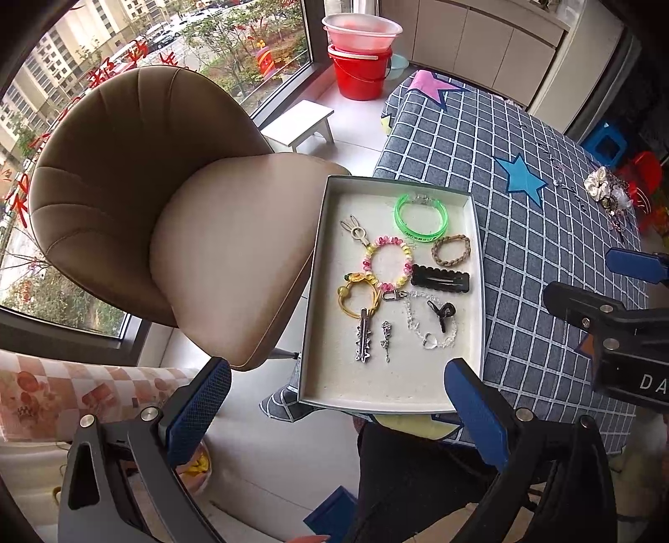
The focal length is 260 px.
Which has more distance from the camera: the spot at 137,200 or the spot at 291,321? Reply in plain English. The more distant is the spot at 291,321.
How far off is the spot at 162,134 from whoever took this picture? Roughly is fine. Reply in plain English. Looks like 41 cm.
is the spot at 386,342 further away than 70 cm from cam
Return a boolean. False
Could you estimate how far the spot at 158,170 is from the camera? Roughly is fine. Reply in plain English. That's 47 cm.
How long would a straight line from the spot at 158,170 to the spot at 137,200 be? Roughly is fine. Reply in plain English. approx 9 cm
